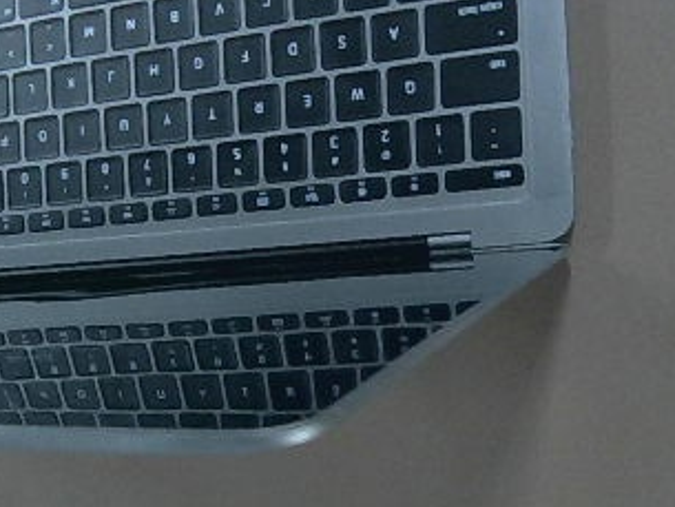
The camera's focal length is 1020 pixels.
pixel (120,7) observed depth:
40 centimeters
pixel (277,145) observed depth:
37 centimeters
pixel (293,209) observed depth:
37 centimeters
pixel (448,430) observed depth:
35 centimeters
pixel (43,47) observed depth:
41 centimeters
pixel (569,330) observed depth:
33 centimeters
